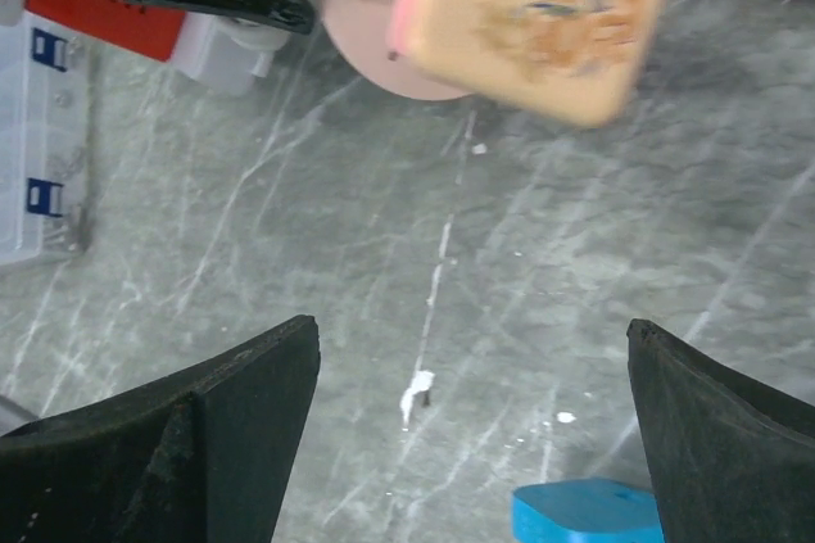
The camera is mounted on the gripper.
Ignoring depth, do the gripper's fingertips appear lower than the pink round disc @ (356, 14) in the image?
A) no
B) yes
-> B)
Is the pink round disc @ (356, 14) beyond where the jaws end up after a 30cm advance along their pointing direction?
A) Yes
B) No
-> B)
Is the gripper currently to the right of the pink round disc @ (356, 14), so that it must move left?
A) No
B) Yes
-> B)
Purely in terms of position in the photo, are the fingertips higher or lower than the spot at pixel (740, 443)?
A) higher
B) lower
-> A)
